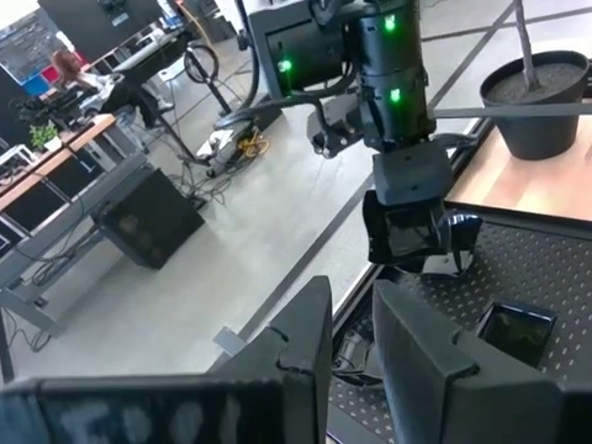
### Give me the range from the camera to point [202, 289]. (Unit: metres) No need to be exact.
2.2

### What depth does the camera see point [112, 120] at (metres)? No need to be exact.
2.6

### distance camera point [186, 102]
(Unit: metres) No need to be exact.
3.9

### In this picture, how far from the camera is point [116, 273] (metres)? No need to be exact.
2.9

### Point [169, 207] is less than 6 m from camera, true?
Yes.

